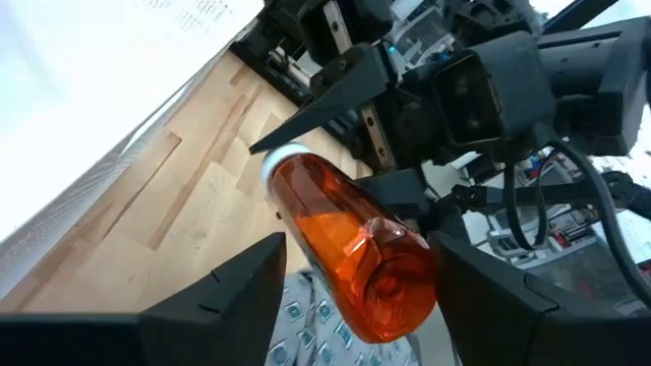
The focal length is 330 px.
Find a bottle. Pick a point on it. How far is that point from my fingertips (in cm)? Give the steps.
Where the fingertips would meet: at (358, 243), depth ≈ 11.0 cm
Bottle: at (369, 255), depth ≈ 9.0 cm
Forward = object depth − fingertip depth = 9.0 − 11.0 = -2.0 cm
Right of the fingertips ≈ 0.1 cm
Down from the fingertips ≈ 0.0 cm
Total distance = √(forward² + right² + down²) = √((-2.0)² + 0.1² + 0.0²) = 2.0 cm
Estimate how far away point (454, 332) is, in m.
0.087
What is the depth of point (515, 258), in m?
2.350
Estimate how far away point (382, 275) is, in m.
0.089
